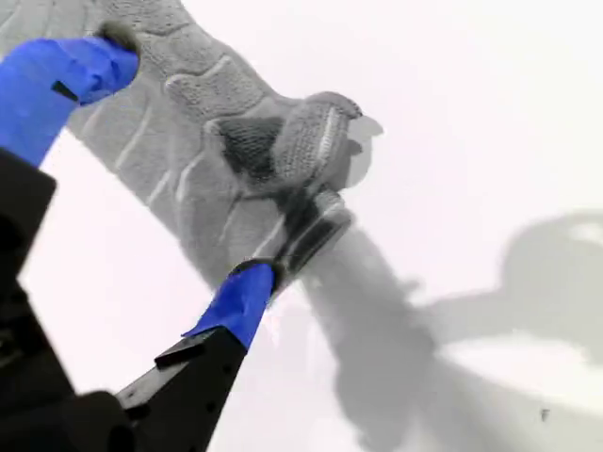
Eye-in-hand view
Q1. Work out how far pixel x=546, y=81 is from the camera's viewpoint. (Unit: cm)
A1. 16.4 cm

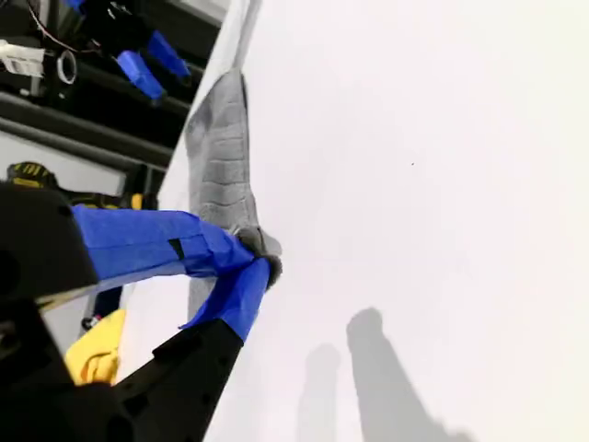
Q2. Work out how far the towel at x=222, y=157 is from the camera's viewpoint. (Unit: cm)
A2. 42.6 cm

